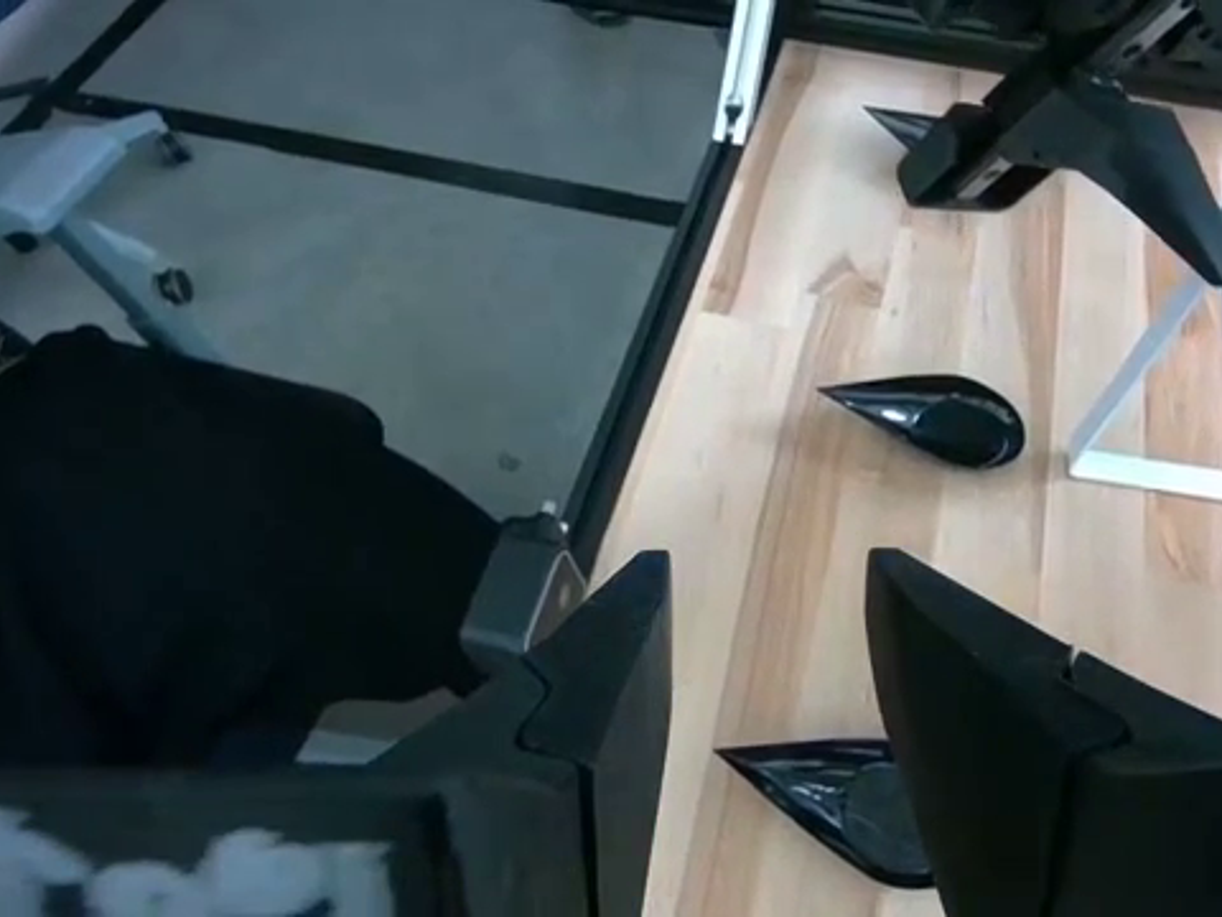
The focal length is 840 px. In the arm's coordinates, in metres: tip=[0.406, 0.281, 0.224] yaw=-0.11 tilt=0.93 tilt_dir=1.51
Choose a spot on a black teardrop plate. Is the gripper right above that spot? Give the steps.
Black teardrop plate: pixel (943, 411)
Where the gripper would land: (782, 838)
Gap right in the picture ≈ 0.080 m
Gap up in the picture ≈ 0.174 m
Picture right, in the arm's axes = (cos(yaw), sin(yaw)) = (cos(-0.11), sin(-0.11)) = (0.994, -0.110)
Picture up, in the arm's axes = (-sin(yaw), cos(yaw)) = (0.110, 0.994)
Move = gap right * picture right + gap up * picture up = 0.080 * (0.994, -0.110) + 0.174 * (0.110, 0.994) = (0.099, 0.164) m
New position = tip + move = (0.406, 0.281) + (0.099, 0.164) = (0.505, 0.445) m
Length of the move = sqrt(0.099^2 + 0.164^2) = 0.192 m
Lined up (within 0.02 m)? 0.192 >= 0.02, so no
